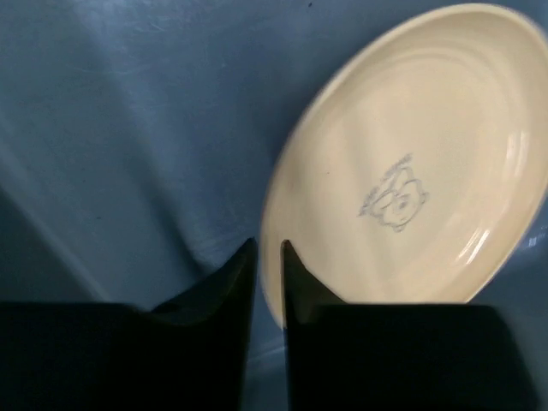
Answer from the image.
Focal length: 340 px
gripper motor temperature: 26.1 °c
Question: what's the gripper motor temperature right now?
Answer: the gripper motor is at 26.1 °c.

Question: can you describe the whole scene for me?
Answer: a cream-colored oval plate or shallow dish with a small line-drawn logo in its middle sits on a smooth dark blue surface. the dark fingers of a gripper reach in from the bottom of the view, close to the dish's edge. the image is a bit blurry, and there are some shiny highlights on the dish.

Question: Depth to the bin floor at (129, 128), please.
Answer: 16.3cm.

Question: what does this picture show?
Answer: a pale oval dish with a small printed drawing on it, lying on a dark blue surface with black gripper fingers at the bottom.

